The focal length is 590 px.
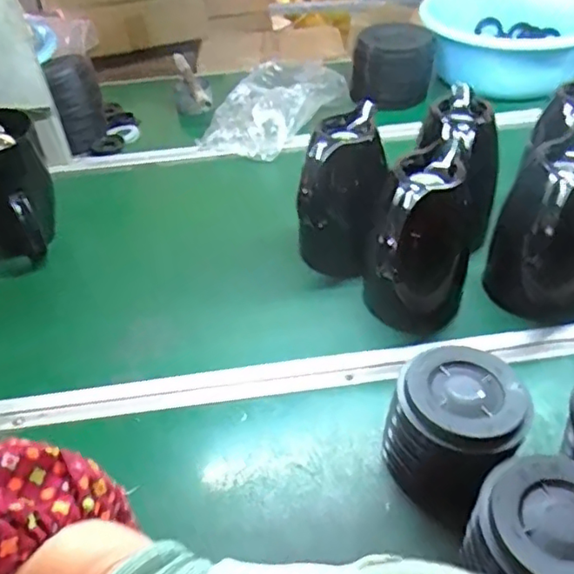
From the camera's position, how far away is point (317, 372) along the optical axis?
0.700m

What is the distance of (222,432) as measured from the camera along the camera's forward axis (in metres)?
0.651

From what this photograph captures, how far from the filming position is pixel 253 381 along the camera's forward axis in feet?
2.295

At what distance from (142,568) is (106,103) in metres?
1.094

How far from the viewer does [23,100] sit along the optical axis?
1.005 metres

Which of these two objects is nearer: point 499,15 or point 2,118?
point 2,118

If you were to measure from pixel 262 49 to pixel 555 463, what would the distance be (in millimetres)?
1595

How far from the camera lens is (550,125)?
2.684 ft

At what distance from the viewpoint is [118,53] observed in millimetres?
1779

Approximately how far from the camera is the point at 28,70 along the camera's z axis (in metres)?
0.930

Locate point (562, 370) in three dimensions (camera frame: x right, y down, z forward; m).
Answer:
(0.321, 0.098, 0.692)

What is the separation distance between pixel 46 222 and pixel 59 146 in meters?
0.291

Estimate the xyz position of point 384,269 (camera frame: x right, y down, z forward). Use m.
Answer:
(0.110, -0.020, 0.667)

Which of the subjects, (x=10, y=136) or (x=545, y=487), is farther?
(x=10, y=136)

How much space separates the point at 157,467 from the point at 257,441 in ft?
0.357

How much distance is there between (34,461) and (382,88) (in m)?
1.116

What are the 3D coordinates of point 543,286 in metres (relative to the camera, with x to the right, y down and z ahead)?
(0.319, -0.001, 0.739)

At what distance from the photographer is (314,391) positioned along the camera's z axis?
0.692 meters

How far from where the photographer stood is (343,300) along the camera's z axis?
0.798 metres

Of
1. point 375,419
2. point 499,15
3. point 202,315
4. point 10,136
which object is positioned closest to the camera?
point 375,419

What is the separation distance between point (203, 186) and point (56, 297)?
318 millimetres

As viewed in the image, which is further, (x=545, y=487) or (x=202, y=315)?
(x=202, y=315)

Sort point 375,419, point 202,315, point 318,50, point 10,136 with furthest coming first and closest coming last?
1. point 318,50
2. point 202,315
3. point 10,136
4. point 375,419
